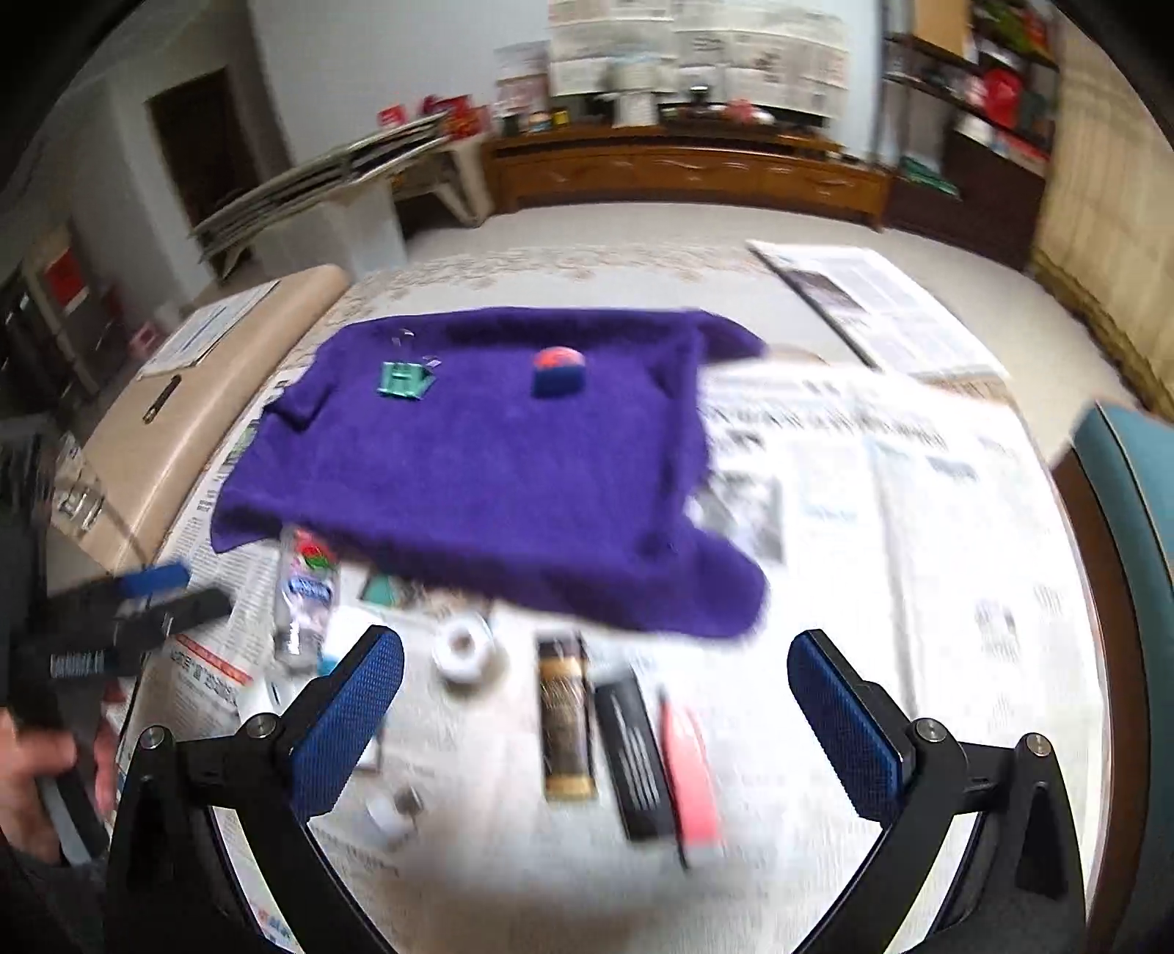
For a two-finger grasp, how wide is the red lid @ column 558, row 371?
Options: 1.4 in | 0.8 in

1.4 in

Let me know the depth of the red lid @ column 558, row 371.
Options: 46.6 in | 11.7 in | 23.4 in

11.7 in

